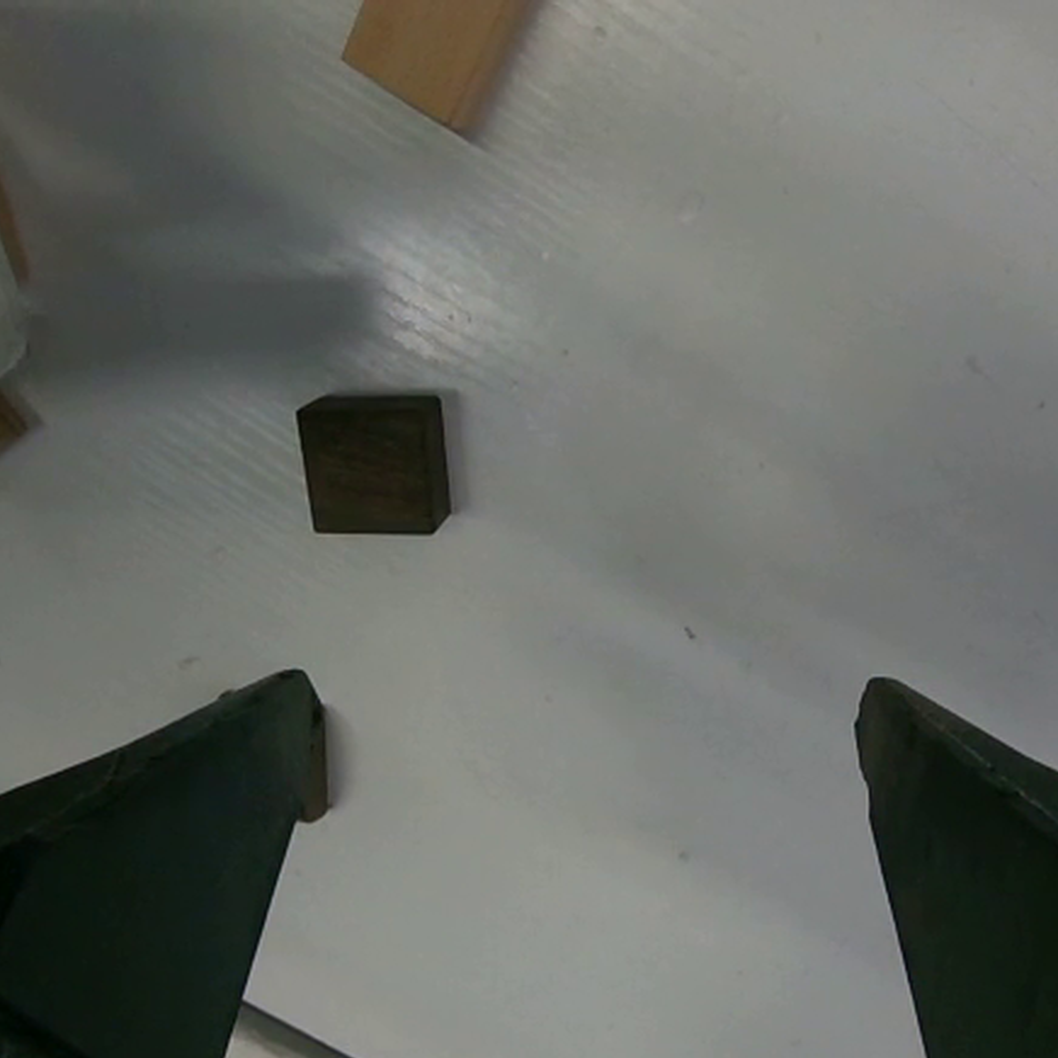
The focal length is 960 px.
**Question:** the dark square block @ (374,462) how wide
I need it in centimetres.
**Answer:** 3.3 centimetres.

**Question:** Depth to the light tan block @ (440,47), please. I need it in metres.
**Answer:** 0.182 metres.

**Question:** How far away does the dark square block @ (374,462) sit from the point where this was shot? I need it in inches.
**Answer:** 8.5 inches.

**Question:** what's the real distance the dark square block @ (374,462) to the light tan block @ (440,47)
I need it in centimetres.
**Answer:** 8.6 centimetres.

